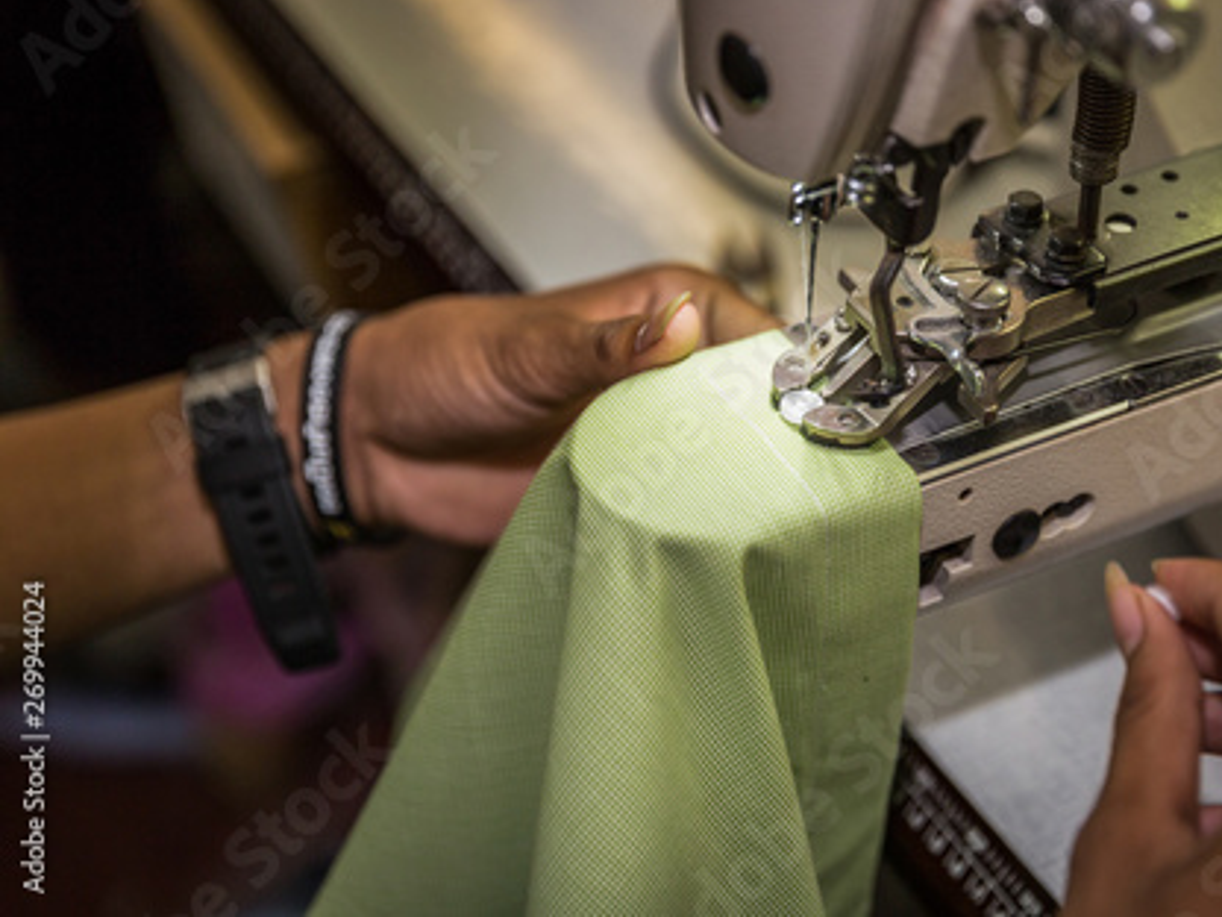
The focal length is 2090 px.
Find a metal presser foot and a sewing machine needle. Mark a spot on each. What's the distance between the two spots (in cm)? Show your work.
Metal presser foot: pixel (926, 351), depth ≈ 35.2 cm
Sewing machine needle: pixel (812, 268), depth ≈ 35.2 cm
Gap across the image ≈ 2.4 cm
Depth gap = 35.2 - 35.2 = 0.0 cm
Total distance = √(gap across the image² + depth gap²) = √(2.4² + 0.0²) = 2.4 cm
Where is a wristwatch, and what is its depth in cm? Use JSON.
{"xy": [259, 504], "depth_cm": 48.3}
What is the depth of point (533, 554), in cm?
35.3
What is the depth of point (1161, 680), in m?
0.320
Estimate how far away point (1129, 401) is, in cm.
35.7
